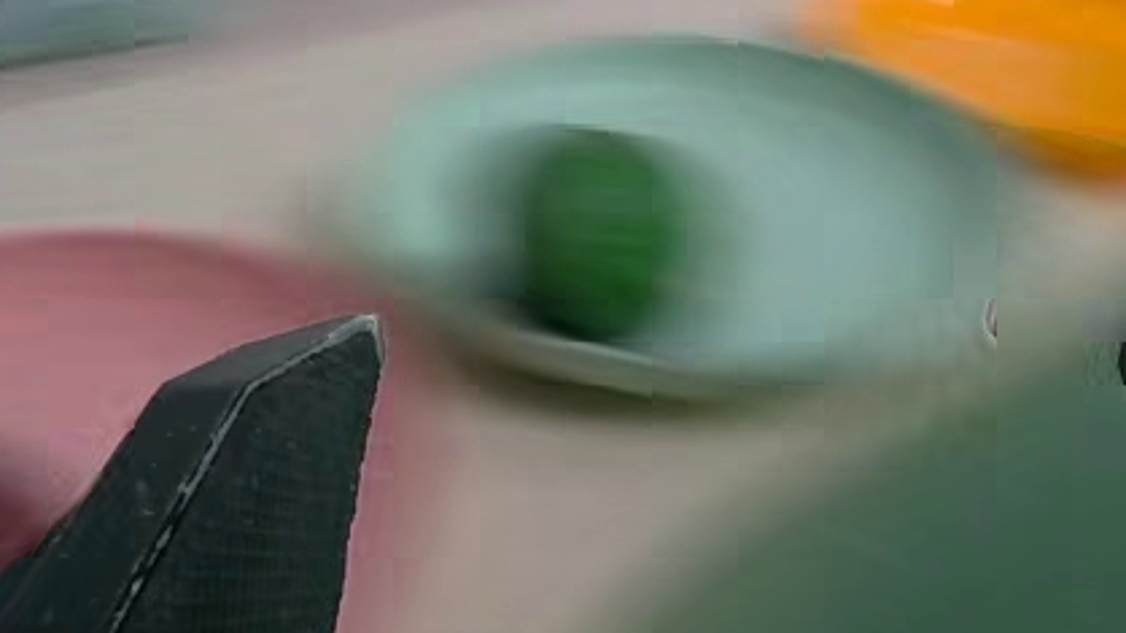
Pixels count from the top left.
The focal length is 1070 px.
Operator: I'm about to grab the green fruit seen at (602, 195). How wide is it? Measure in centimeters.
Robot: 3.8
